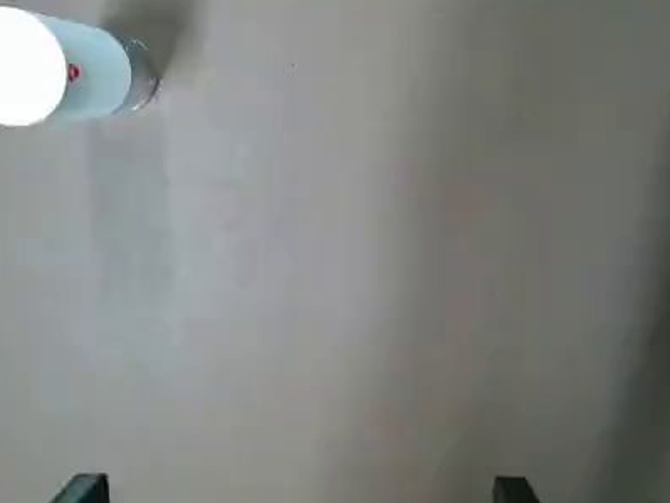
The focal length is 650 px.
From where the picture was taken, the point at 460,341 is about 57cm away.
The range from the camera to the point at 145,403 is 58cm.
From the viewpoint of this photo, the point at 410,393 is 58cm away.
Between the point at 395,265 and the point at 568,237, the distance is 15cm.
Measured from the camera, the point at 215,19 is 51cm away.
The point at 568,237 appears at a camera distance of 54cm.
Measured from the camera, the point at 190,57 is 51cm away.
